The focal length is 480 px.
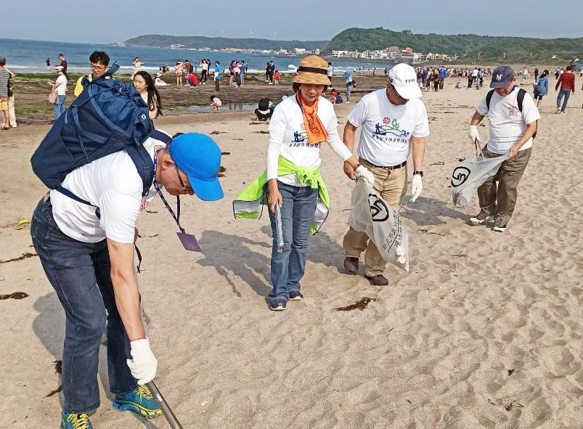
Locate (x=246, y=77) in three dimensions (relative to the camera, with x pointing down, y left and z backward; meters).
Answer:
(-11.80, 3.87, -41.56)

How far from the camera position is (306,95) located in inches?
157

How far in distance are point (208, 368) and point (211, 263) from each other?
2.13 m

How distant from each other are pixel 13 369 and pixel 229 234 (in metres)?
3.40

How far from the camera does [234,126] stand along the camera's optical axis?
15836 mm

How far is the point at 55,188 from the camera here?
241 cm

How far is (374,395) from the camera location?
3348 mm

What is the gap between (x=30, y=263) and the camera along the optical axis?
218 inches

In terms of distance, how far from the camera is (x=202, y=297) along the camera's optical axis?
4.89 m

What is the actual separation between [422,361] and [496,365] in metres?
0.54

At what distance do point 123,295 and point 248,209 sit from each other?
2.22 metres

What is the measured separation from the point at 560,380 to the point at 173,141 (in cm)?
309

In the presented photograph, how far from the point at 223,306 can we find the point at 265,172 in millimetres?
1402

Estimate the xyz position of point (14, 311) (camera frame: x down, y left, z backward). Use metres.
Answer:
(0.90, 2.59, -4.52)

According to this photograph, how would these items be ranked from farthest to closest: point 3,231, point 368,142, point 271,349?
point 3,231
point 368,142
point 271,349

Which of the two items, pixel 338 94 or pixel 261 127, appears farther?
pixel 338 94

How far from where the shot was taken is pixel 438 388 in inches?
133

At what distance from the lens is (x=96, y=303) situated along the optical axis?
8.77ft

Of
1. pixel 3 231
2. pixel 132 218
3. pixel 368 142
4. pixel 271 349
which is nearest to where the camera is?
pixel 132 218

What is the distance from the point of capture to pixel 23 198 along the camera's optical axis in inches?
307

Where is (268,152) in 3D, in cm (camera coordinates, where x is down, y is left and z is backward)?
(-53, 20, -409)

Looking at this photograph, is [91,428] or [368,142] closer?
[91,428]

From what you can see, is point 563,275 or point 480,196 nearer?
point 563,275
